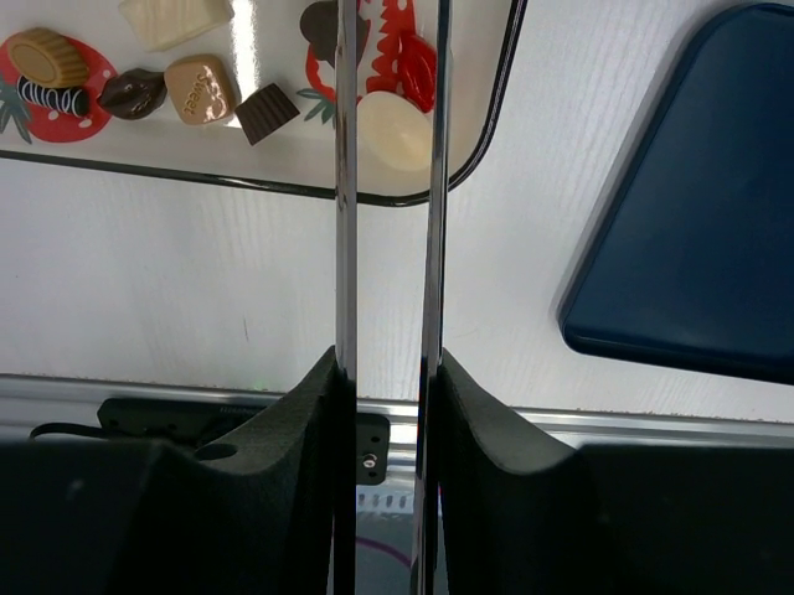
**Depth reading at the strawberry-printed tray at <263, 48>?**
Around 0.205 m

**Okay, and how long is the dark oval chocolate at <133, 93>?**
Around 0.029 m

